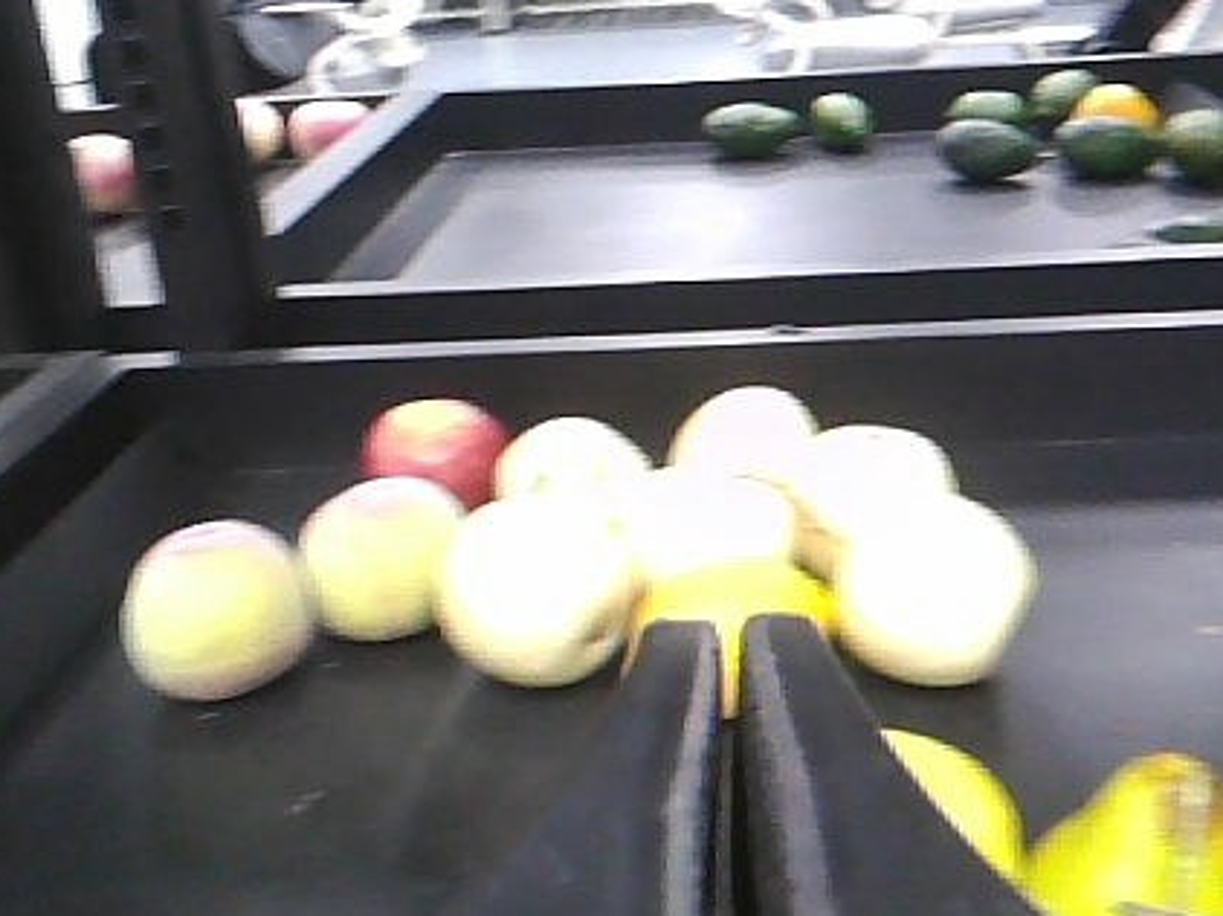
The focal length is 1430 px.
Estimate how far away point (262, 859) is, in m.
0.542
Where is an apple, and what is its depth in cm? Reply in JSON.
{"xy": [213, 613], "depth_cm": 62.2}
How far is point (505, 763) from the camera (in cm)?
58.8
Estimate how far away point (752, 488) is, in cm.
66.6
